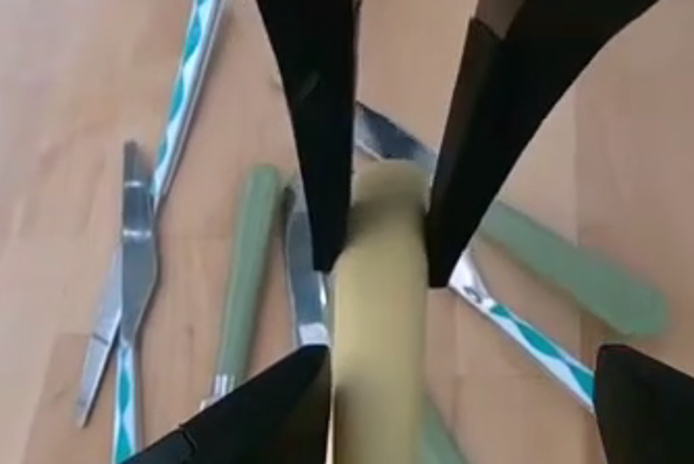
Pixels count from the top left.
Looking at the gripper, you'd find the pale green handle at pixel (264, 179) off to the left in this shot.
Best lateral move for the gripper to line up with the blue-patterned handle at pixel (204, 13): left.
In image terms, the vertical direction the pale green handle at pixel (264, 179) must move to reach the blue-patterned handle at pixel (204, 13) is up.
